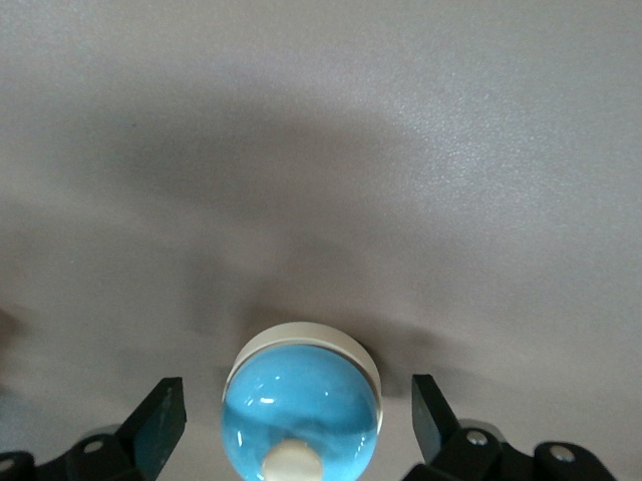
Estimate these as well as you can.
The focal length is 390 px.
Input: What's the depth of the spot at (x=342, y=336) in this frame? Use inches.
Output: 6
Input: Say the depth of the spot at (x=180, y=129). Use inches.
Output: 5
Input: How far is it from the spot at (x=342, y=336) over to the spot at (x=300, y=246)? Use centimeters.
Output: 4
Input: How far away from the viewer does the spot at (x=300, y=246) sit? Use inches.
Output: 6
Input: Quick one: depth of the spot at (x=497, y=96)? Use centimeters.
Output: 13
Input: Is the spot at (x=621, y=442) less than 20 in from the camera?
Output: yes
